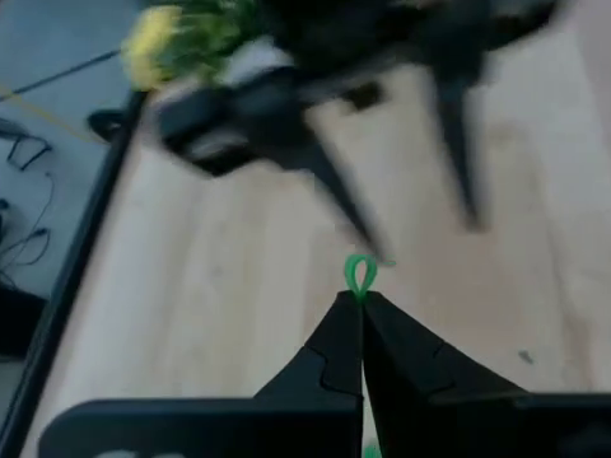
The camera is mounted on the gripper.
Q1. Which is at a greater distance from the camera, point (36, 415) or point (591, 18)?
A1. point (36, 415)

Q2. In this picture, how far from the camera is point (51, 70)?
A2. about 322.1cm

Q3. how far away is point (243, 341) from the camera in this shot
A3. about 34.9cm

